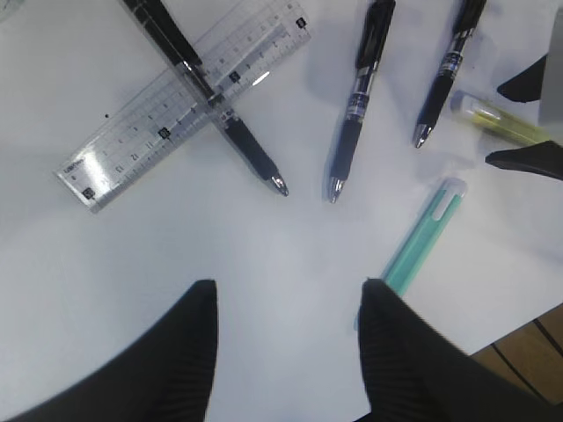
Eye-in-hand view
* **distance from the ruler at (186, 101) to the mint-green pen at (421, 237):** 18 centimeters.
* **distance pixel (16, 90) to pixel (167, 28):** 8 centimeters.
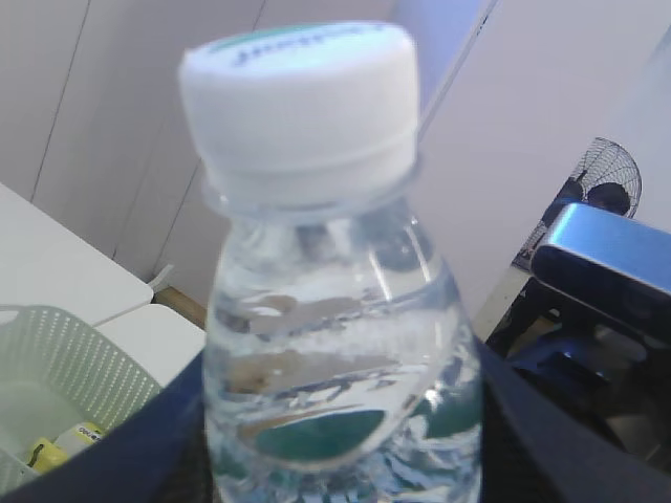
* **distance from pixel (234, 359) to the basket at (62, 356):** 57 centimeters.
* **distance pixel (600, 109) to pixel (62, 103):** 133 centimeters.
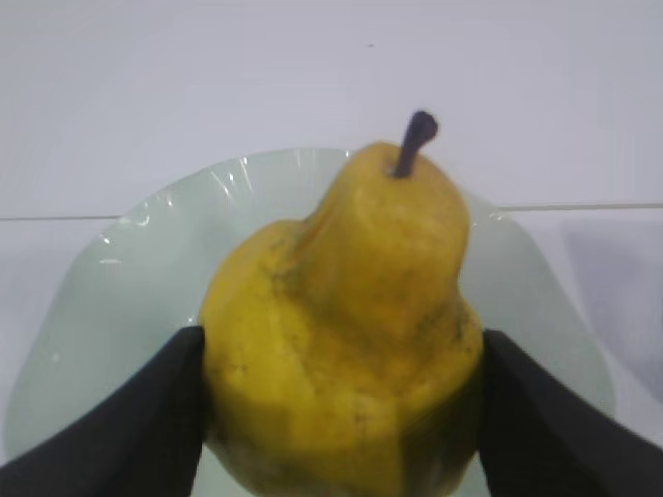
* **distance from the pear at (347, 331) to pixel (34, 75):** 39 centimeters.
* **distance pixel (119, 158) to the plate at (98, 300):** 14 centimeters.
